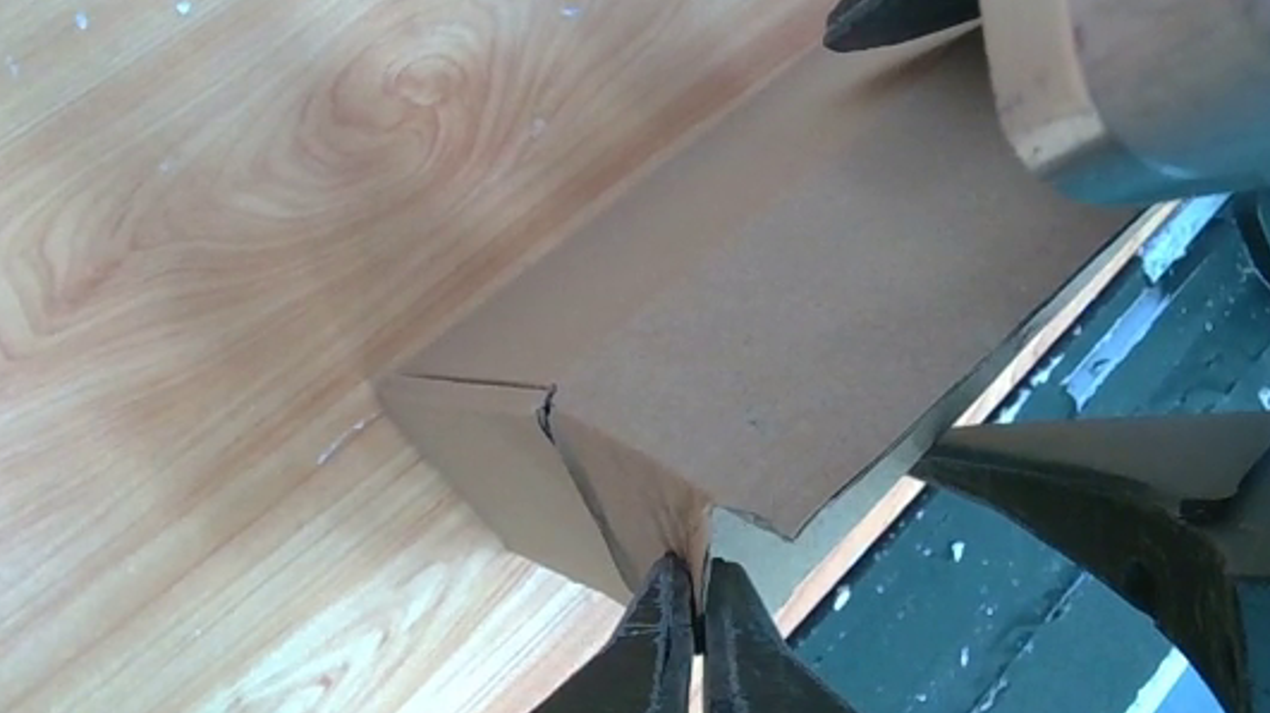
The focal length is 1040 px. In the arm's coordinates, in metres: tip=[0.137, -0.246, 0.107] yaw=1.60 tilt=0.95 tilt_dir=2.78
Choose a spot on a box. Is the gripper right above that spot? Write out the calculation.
Box: at (706, 376)
Where the gripper would land: (568, 539)
Offset right in the image ≈ -0.003 m
Offset up in the image ≈ 0.029 m
Image right, in the arm's axes = (cos(yaw), sin(yaw)) = (cos(1.60), sin(1.60)) = (-0.029, 1.000)
Image up, in the arm's axes = (-sin(yaw), cos(yaw)) = (-1.000, -0.029)
Move = offset right × image right + offset up × image up = -0.003 × (-0.029, 1.000) + 0.029 × (-1.000, -0.029) = (-0.029, -0.004) m
New position = tip + move = (0.137, -0.246) + (-0.029, -0.004) = (0.108, -0.250) m
Length of the move = √((-0.029)² + (-0.004)²) = 0.029 m
Lined up (within 0.02 m)? 0.029 ≥ 0.02, so no
